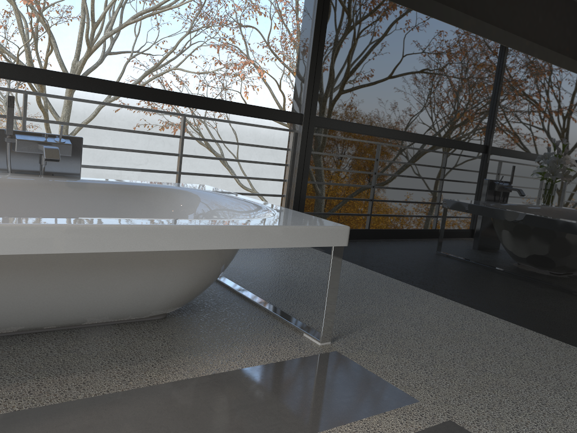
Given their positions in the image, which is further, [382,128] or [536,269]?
[382,128]

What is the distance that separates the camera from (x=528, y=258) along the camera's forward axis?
2.63 m

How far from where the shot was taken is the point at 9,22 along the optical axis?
14.2ft

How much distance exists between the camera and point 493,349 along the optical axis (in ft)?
7.42

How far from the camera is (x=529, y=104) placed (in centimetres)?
265

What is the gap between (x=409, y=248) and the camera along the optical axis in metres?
3.28

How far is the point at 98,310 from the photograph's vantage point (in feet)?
6.10

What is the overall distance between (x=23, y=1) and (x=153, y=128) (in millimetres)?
7737

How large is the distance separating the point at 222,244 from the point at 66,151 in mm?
1345

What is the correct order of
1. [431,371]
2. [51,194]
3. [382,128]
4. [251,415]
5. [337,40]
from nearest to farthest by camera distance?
[251,415], [431,371], [51,194], [382,128], [337,40]

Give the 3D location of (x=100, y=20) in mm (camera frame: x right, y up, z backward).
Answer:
(-5191, 5286, -13801)

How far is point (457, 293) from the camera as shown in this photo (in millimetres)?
2985

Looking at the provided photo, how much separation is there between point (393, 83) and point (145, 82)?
44.5 feet

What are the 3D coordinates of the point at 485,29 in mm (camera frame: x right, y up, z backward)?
(1131, 1047, -2870)

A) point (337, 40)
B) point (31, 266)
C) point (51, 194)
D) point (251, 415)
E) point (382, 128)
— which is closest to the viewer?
point (251, 415)

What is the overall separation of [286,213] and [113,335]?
2.80 feet

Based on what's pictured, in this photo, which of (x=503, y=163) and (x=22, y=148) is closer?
(x=22, y=148)

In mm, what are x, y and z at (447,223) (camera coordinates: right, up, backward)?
(969, -74, -3052)

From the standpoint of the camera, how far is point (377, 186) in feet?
11.6

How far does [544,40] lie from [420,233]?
4.23ft

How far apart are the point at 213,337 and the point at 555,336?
5.65 feet

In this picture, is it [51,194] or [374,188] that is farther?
[374,188]

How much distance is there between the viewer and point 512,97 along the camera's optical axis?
2.73 m
